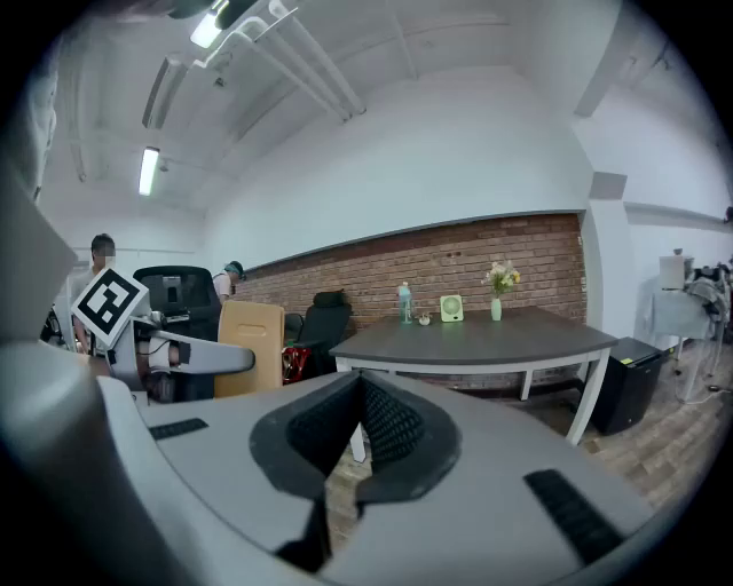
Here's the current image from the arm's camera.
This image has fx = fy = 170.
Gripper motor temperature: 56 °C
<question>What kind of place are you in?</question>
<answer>An indoor workspace or office</answer>
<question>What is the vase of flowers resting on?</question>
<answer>The vase of flowers is on the table.</answer>
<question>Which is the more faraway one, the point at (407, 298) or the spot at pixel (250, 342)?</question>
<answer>It would be the point at (407, 298).</answer>
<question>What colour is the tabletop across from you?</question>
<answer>Dark grey-brown</answer>
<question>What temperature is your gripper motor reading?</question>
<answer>56 °C</answer>
